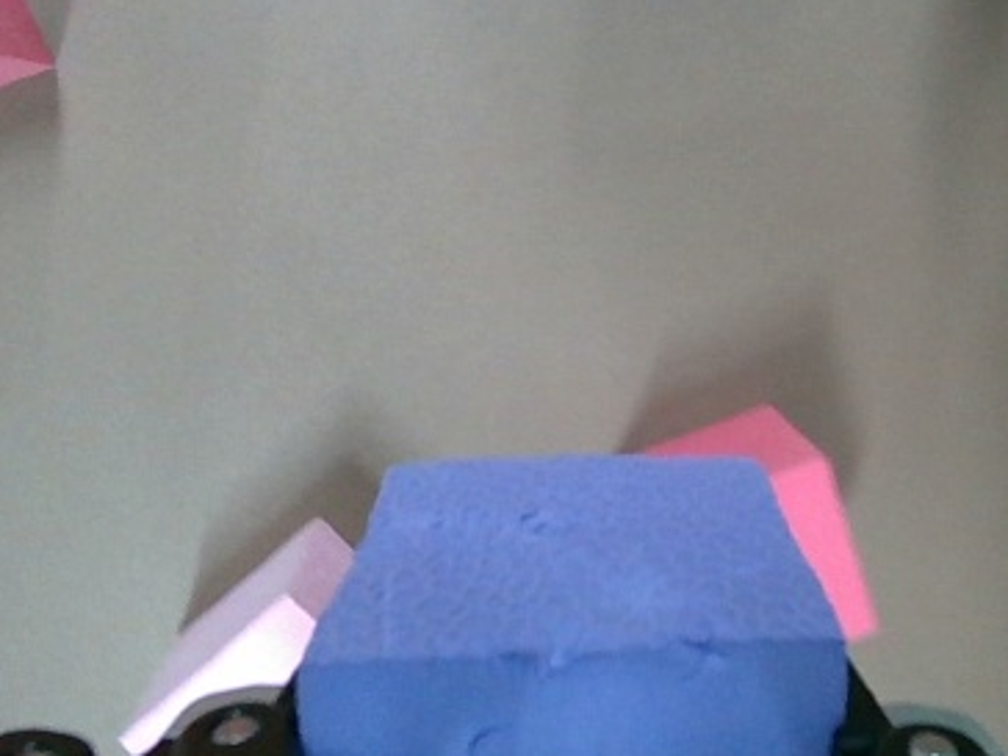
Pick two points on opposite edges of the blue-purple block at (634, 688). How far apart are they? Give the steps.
Actual size ≈ 5.7 cm
Edge pixels: (300, 688), (846, 688)
Size in the image = 846 - 300 = 546 px
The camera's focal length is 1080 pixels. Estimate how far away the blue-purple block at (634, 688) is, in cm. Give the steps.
Distance from the camera = focal length * actual size / size in the image = 1080 * 5.7 / 546 = 11.3 cm
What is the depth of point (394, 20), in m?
0.339
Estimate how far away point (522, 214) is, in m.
0.354
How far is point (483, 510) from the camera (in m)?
0.140
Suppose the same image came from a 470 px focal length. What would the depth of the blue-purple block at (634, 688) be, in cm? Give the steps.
Distance from the camera = focal length * actual size / size in the image = 470 * 5.7 / 546 = 4.9 cm
